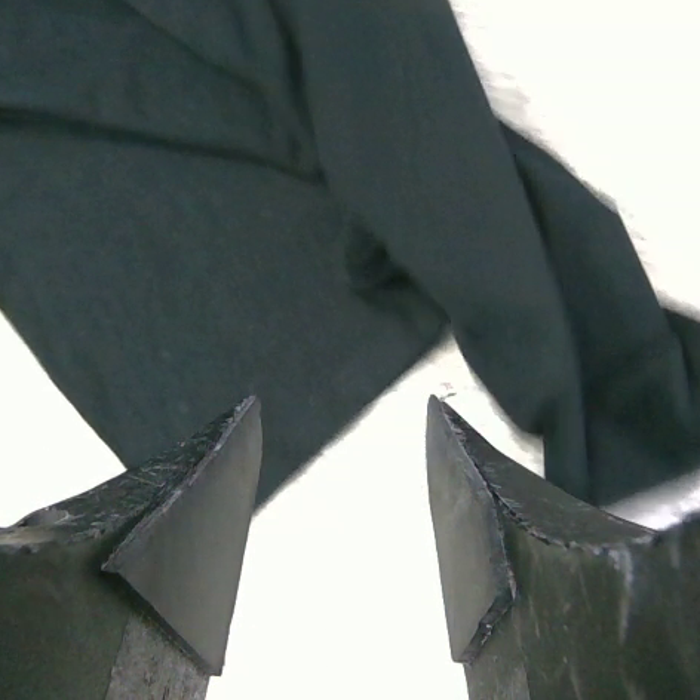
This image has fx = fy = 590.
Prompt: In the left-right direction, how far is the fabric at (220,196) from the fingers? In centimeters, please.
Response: left by 6.2 cm

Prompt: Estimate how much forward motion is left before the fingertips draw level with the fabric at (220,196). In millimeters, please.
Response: ~145 mm

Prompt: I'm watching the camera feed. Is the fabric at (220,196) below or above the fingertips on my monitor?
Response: above

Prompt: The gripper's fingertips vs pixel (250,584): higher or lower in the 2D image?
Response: higher

